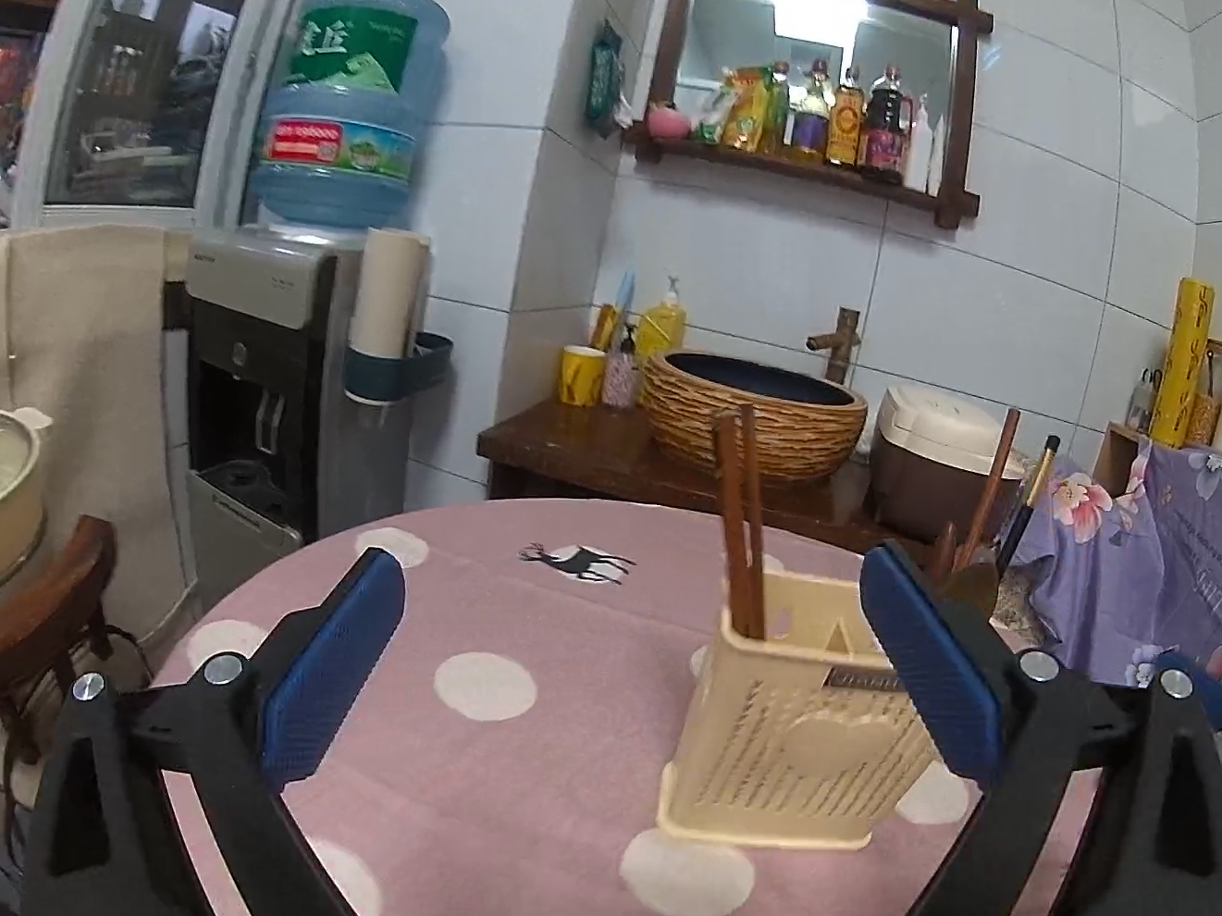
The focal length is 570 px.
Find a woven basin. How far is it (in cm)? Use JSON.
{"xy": [808, 423], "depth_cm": 78.1}
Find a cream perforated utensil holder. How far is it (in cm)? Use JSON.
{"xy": [803, 740], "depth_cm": 21.7}
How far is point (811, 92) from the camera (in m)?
1.011
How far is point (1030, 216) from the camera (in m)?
0.989
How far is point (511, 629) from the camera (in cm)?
41.2
